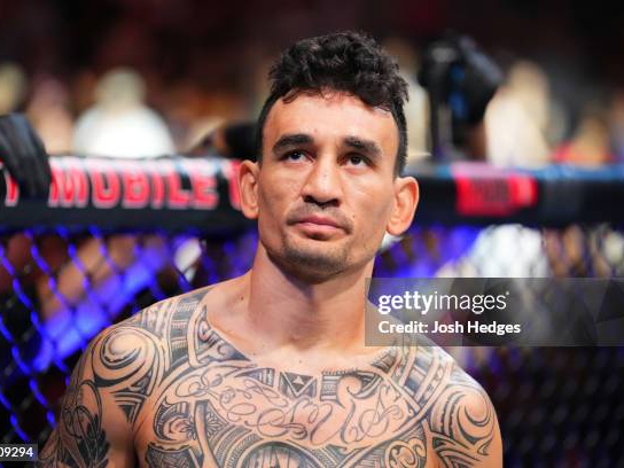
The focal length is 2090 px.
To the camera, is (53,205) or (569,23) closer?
(53,205)

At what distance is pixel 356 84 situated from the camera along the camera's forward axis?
10.7ft

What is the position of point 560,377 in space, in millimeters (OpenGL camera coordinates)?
(591, -342, -4977)

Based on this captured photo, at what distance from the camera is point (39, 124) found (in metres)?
8.81

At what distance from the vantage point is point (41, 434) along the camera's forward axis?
3850 millimetres

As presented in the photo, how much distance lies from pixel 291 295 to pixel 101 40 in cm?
711

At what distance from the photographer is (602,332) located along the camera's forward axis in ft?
13.5

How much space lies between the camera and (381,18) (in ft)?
40.7

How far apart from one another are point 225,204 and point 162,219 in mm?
189

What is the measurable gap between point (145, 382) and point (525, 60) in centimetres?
1024

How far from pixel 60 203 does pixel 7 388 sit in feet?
1.84

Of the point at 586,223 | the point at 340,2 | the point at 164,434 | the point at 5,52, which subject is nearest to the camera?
the point at 164,434

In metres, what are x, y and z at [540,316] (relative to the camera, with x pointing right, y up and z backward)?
(0.48, -0.17, -4.34)

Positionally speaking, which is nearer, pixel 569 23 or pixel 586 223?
pixel 586 223

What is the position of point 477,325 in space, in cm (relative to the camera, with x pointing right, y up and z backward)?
(31, -17, -389)

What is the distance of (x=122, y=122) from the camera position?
8795 millimetres

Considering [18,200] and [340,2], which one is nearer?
[18,200]

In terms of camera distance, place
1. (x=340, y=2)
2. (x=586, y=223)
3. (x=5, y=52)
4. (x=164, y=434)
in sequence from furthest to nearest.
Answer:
(x=340, y=2) → (x=5, y=52) → (x=586, y=223) → (x=164, y=434)

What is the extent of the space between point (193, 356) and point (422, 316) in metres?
0.73

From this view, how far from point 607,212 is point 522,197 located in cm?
29

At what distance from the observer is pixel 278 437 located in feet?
10.5

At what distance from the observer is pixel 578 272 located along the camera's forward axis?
5044 mm

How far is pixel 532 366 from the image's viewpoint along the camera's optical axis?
4946 mm
